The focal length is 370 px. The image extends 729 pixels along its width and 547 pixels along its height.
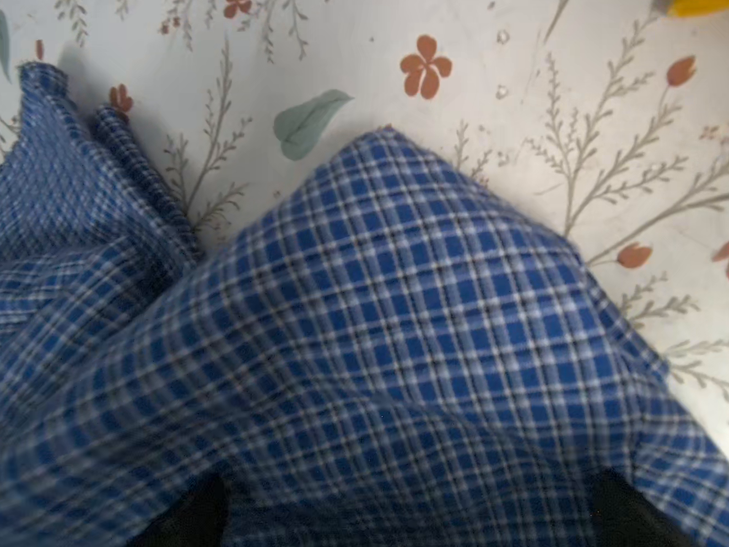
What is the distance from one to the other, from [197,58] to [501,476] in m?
0.177

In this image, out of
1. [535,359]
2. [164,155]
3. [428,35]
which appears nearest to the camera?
[535,359]

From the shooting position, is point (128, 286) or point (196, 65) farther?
point (196, 65)

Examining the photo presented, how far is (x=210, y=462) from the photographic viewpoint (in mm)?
111

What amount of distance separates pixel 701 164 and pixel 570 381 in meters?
0.061

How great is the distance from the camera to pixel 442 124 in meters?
0.114

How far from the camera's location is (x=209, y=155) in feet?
0.519

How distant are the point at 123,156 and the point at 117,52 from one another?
0.156ft

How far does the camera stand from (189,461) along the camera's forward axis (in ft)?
0.361

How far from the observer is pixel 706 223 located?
0.276 ft

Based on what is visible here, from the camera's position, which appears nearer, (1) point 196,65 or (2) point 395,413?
(2) point 395,413

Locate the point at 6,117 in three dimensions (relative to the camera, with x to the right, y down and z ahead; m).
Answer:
(-0.184, -0.075, 0.219)

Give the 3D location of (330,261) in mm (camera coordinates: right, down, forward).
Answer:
(-8, -3, 92)

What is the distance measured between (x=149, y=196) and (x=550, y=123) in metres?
0.152

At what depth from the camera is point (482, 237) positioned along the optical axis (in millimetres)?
85

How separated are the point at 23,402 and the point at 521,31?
18.2 cm

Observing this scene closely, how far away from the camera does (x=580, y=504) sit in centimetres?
9.0

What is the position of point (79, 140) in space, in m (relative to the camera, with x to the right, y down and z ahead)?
(-0.107, -0.047, 0.156)

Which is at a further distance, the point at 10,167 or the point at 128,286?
the point at 10,167

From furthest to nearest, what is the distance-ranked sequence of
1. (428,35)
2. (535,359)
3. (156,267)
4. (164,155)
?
(164,155), (156,267), (428,35), (535,359)

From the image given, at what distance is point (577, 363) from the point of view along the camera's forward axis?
80mm

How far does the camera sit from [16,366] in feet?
0.418
